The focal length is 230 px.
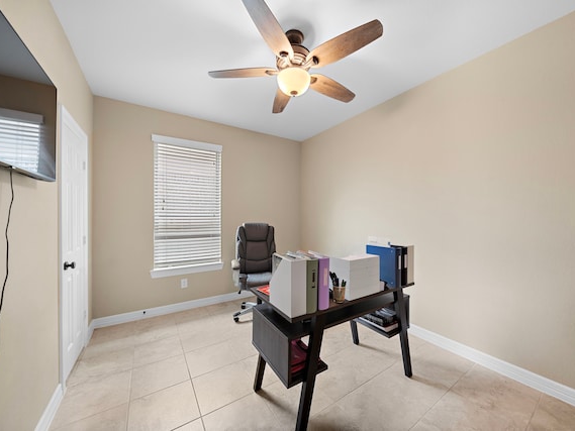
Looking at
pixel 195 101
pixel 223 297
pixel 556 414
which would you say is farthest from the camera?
pixel 223 297

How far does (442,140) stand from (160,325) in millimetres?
3595

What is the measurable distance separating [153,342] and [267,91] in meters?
2.84

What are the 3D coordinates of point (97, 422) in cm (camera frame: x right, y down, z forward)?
(-115, 126, 144)

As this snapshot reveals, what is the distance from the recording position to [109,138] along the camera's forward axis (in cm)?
268

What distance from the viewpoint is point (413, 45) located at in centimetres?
176

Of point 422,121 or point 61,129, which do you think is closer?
point 61,129

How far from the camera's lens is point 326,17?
5.01 ft

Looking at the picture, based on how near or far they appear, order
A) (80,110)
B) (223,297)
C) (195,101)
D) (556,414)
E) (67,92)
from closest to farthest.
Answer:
(556,414)
(67,92)
(80,110)
(195,101)
(223,297)

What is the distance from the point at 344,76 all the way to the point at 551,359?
2.78 metres

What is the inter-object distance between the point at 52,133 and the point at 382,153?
2.81m

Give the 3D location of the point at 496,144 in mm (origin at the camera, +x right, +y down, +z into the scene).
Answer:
(1726, -583, 1802)

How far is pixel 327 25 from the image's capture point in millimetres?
1592

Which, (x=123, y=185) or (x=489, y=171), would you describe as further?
(x=123, y=185)

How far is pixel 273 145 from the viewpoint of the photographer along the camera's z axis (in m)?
3.80

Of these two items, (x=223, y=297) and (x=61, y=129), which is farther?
(x=223, y=297)

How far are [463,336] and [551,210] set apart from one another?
1257 millimetres

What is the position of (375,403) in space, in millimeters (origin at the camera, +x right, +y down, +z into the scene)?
(604, 1278, 1527)

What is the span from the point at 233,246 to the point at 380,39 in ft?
9.66

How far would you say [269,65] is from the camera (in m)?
2.07

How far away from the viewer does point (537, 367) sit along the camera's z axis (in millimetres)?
1599

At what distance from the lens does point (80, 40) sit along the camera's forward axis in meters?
1.82

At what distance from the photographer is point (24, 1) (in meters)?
1.21
